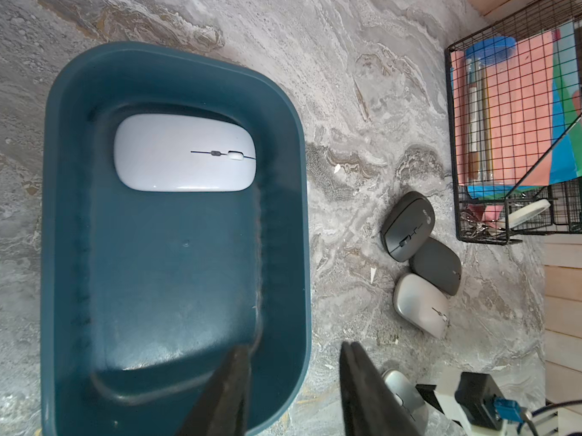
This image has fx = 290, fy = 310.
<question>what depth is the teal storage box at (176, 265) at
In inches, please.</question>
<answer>9.3 in or so.</answer>
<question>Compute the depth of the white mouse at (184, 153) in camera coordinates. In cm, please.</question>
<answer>Looks like 22.4 cm.</answer>
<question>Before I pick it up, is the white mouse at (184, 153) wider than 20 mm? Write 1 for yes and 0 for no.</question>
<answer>1</answer>
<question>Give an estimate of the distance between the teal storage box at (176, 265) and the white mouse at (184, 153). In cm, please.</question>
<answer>About 8.7 cm apart.</answer>
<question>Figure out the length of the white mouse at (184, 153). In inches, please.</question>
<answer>Maybe 4.3 in.</answer>
